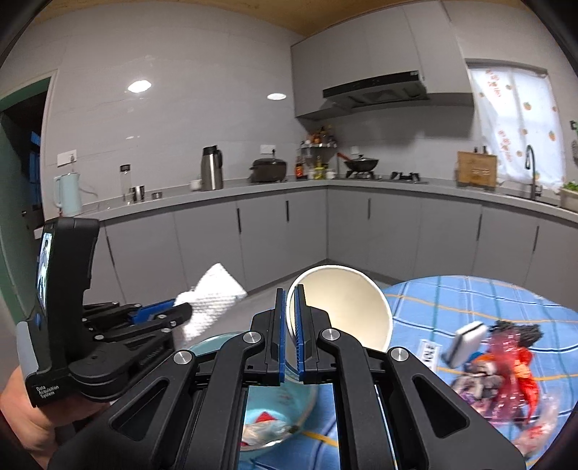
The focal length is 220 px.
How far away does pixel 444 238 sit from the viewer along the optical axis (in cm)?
115.4

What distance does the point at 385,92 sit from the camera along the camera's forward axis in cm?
145.0

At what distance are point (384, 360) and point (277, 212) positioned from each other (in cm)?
146.4

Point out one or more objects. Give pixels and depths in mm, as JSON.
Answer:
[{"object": "paper cup", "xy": [346, 307], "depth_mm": 143}]

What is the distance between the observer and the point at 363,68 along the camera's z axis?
1.420 metres

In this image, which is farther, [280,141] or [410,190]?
[280,141]

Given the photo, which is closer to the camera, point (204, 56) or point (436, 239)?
point (436, 239)

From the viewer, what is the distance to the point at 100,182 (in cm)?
113.1

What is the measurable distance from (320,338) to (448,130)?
6.752 feet

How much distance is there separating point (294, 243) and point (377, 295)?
154.7cm

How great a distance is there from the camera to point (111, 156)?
1145 mm

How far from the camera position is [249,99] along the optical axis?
1767 mm

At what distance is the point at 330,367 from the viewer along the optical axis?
65 millimetres

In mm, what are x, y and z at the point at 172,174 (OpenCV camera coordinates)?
(-864, -476, 1492)

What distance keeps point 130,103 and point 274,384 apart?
6.145 feet

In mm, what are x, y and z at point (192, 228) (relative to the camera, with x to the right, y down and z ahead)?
(-503, -45, 1134)

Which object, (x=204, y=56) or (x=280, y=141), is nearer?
(x=204, y=56)

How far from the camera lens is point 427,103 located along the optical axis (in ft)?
4.470
